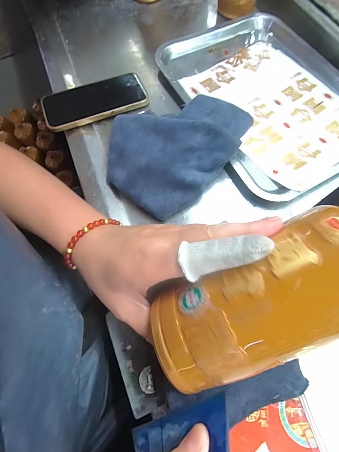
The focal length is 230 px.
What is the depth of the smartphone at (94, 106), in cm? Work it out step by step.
Edges: (43, 116), (145, 89)
Real size across the view ≈ 16.7 cm
Apparent size = √((145 − 43)² + (116 − 89)²) = 106 px
Depth = focal length × real size ÷ apparent size = 230 × 16.7 ÷ 106 = 36.2 cm
